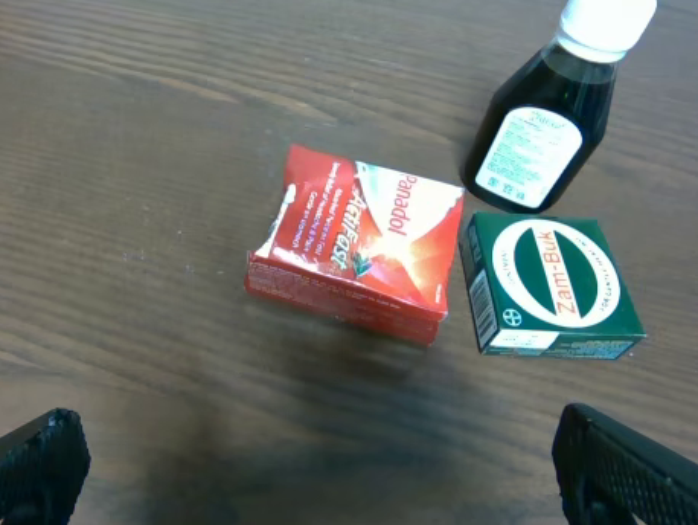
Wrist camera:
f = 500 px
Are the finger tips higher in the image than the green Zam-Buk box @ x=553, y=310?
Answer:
No.
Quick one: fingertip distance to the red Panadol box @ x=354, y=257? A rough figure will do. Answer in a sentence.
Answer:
It's 12 centimetres.
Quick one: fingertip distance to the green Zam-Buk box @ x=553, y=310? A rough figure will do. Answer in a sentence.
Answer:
It's 15 centimetres.
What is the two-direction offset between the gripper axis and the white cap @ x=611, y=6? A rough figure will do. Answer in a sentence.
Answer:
The in-plane displacement from the gripper axis to the white cap @ x=611, y=6 amounts to 12 centimetres to the right and 8 centimetres up.
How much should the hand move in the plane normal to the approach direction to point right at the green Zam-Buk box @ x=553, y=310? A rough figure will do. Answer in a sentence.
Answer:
Shift 10 centimetres to the right and 4 centimetres down.
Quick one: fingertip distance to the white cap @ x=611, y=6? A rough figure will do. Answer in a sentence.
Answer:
It's 20 centimetres.
